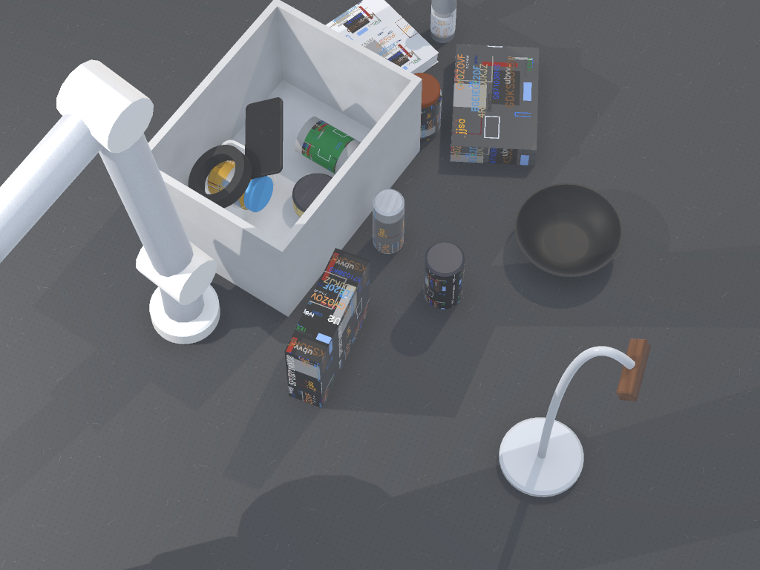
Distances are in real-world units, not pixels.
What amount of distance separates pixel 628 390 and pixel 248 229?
696 mm

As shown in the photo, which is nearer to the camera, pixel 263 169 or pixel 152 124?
pixel 263 169

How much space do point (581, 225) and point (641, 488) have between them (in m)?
0.49

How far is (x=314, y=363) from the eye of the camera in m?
2.97

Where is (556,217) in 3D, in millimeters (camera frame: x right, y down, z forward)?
(304, -117, 3275)

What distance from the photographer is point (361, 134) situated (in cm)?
336.2

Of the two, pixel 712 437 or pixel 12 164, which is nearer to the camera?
pixel 712 437

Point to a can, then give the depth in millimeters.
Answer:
[388, 220], 3147 millimeters

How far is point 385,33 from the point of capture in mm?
3437

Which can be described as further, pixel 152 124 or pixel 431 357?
pixel 152 124

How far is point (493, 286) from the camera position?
3.22m

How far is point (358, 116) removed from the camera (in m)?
3.36

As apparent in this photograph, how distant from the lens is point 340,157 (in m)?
3.26

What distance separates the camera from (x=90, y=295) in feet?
10.53

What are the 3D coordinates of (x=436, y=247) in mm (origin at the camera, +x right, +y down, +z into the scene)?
(93, -61, 3114)

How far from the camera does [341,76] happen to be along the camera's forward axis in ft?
10.77

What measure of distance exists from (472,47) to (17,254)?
88.2 centimetres

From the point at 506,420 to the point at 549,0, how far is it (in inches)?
33.79
